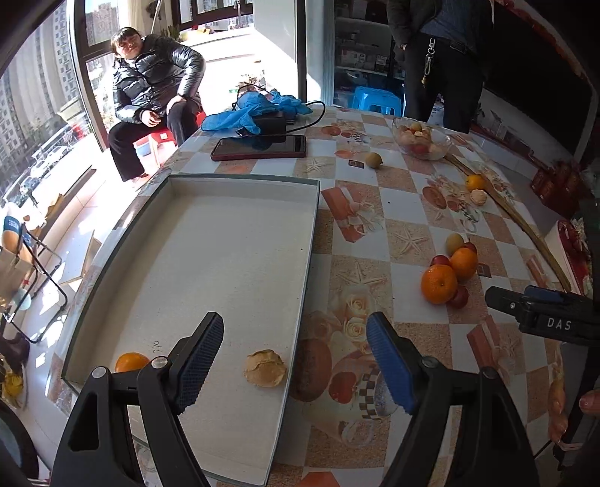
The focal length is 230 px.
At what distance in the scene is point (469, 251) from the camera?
0.195 metres

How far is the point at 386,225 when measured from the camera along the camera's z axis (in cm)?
25.8

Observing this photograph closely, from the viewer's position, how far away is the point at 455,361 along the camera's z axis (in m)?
0.160

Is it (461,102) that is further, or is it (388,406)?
(461,102)

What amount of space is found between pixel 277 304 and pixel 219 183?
0.569ft

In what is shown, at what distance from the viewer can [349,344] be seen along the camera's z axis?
17.9 centimetres

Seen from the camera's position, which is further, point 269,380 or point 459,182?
point 459,182

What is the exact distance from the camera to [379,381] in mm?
158

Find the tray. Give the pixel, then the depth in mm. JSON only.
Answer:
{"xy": [240, 180], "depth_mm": 266}

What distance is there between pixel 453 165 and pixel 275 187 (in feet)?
1.251

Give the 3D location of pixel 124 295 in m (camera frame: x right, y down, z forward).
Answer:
(-0.185, 0.043, 0.199)

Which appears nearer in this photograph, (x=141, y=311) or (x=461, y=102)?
(x=141, y=311)

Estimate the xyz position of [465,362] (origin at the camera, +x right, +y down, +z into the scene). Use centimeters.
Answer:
(16.4, 10.2, 15.8)

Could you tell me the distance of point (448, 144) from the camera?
326mm

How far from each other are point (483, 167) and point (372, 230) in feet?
1.357

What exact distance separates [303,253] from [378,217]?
0.355 feet

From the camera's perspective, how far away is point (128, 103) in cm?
87.0

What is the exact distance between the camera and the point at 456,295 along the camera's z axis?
0.602 ft
